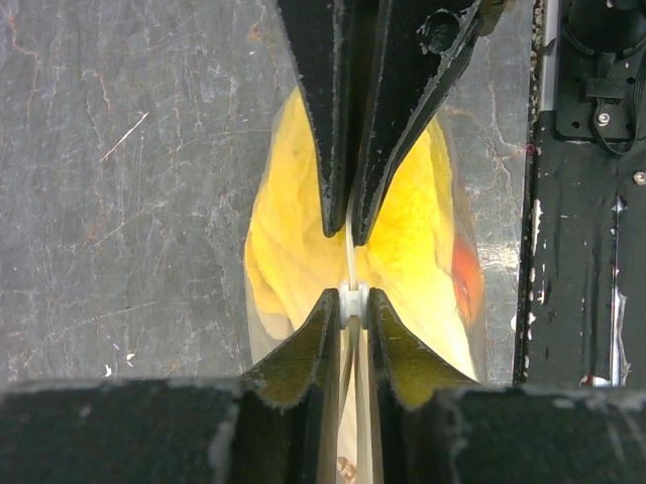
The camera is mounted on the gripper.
farther from camera: pixel column 138, row 217 or pixel column 583, row 52?
Pixel column 138, row 217.

farther from camera: pixel column 418, row 159 or pixel column 441, row 425?
Pixel column 418, row 159.

farther from camera: pixel column 553, row 364 or pixel column 287, row 180?
Pixel column 553, row 364.

Along the viewing direction, how far away is pixel column 26, row 276?
Approx. 0.459m.

